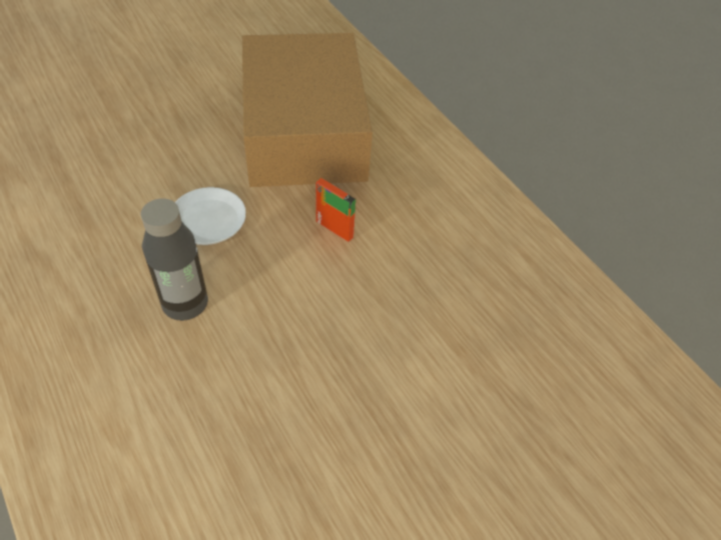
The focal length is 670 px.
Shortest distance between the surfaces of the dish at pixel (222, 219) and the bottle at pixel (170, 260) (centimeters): 4
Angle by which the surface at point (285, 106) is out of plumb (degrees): 90
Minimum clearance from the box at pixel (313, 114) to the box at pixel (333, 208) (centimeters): 5
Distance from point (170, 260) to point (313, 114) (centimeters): 24
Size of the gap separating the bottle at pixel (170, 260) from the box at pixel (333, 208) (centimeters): 14
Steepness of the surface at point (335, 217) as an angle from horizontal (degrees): 90
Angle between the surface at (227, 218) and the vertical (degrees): 90
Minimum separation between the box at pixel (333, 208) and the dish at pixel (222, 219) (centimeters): 7
